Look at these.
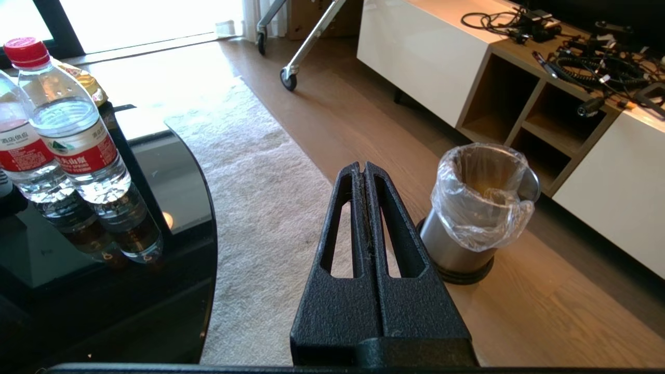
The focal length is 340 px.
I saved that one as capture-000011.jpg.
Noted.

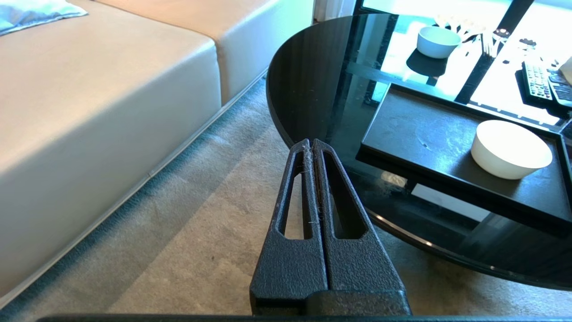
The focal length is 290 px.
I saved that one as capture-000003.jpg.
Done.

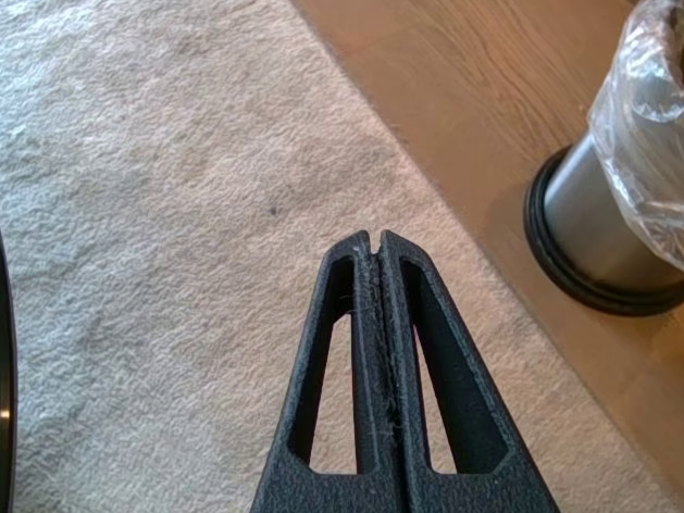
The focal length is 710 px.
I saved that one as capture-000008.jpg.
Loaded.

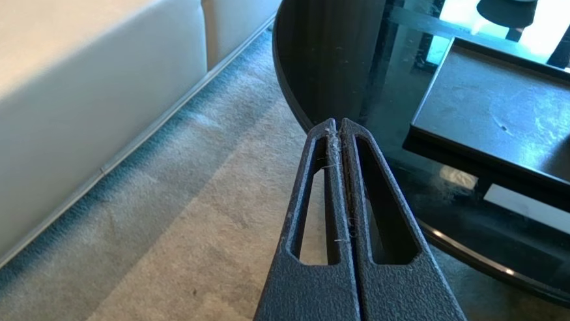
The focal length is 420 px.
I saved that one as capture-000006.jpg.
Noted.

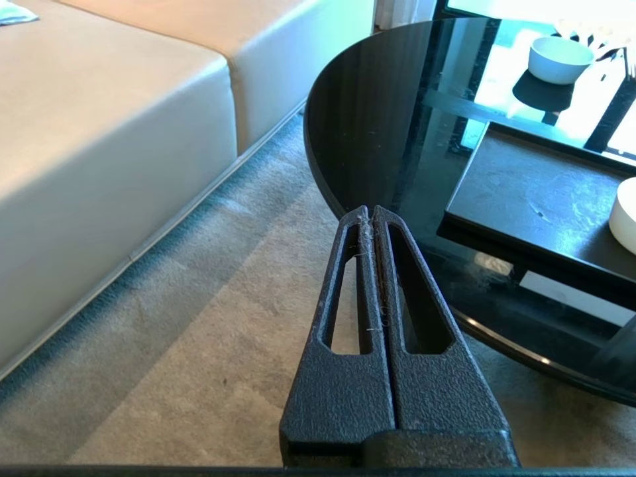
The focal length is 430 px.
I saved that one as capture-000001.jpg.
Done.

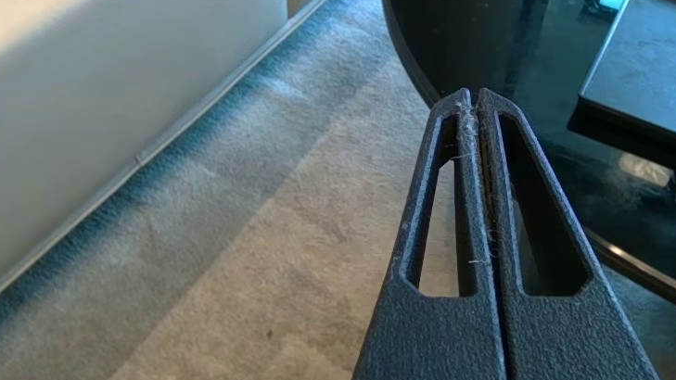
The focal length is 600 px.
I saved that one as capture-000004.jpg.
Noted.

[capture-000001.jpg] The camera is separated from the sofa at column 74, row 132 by 66.2 cm.
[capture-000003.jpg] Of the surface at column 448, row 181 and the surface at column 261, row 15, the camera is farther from the surface at column 261, row 15.
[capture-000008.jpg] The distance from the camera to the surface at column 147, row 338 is 75.7 cm.
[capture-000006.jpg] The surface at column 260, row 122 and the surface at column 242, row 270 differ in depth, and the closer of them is the surface at column 242, row 270.
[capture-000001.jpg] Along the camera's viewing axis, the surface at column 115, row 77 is 78.0 cm out.
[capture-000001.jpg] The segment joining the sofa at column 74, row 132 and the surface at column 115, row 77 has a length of 17.3 cm.
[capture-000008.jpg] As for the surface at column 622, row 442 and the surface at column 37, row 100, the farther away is the surface at column 37, row 100.
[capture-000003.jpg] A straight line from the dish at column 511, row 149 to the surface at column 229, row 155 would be 86.2 cm long.
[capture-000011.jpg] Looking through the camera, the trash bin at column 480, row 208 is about 68.0 cm away.
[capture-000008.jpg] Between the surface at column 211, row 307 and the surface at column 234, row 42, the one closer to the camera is the surface at column 211, row 307.
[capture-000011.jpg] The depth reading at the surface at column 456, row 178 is 70.9 cm.
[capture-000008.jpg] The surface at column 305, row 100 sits 90.6 cm from the camera.
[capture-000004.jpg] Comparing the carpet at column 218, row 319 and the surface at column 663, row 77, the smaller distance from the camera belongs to the surface at column 663, row 77.
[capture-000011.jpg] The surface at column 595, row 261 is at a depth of 95.9 cm.
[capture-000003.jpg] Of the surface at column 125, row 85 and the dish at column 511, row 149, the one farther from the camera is the surface at column 125, row 85.
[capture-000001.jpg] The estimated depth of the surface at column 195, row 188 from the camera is 98.3 cm.
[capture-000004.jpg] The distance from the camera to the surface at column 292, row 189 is 103.0 cm.
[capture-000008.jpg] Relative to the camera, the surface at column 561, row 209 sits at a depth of 80.6 cm.
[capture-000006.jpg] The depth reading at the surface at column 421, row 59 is 64.2 cm.
